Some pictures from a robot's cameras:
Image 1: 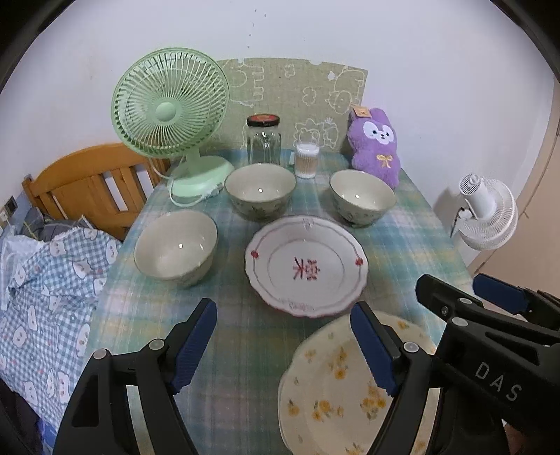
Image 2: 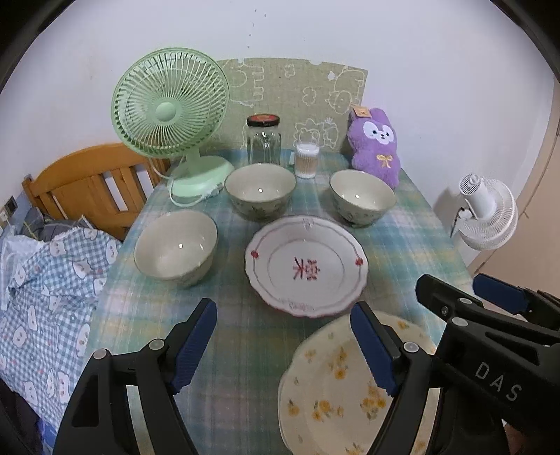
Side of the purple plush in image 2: right.
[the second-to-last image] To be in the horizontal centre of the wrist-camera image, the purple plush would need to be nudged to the left.
